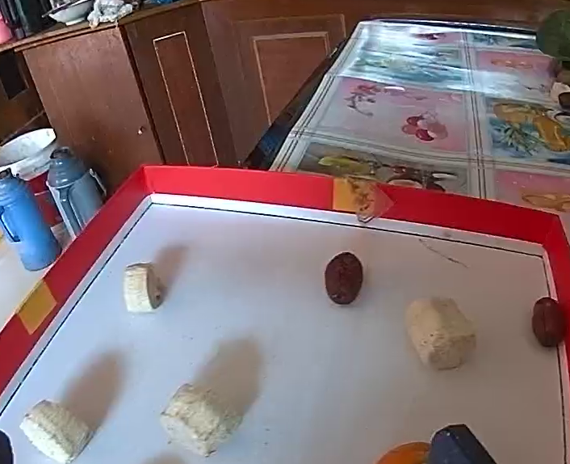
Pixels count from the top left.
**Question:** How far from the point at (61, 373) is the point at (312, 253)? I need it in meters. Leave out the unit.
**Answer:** 0.146

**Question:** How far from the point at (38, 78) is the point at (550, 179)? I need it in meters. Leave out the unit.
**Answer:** 1.567

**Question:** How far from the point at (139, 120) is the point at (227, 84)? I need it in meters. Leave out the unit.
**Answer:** 0.297

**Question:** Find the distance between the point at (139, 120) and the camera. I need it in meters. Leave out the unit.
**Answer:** 1.476

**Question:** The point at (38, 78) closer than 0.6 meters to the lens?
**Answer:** no

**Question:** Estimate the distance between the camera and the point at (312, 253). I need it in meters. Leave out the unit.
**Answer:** 0.273

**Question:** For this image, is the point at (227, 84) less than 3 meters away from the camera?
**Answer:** yes

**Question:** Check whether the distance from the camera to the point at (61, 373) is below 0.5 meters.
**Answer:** yes

